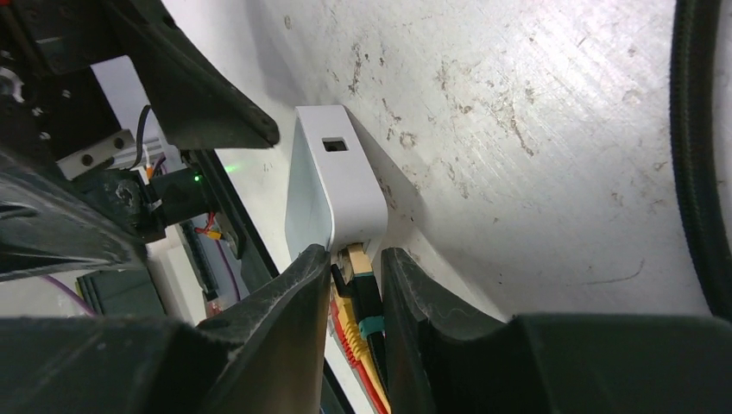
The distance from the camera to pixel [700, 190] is 0.08 metres.
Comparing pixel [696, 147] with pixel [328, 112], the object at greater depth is pixel [328, 112].
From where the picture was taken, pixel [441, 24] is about 0.12 metres away.
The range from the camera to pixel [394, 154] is 0.16 metres.
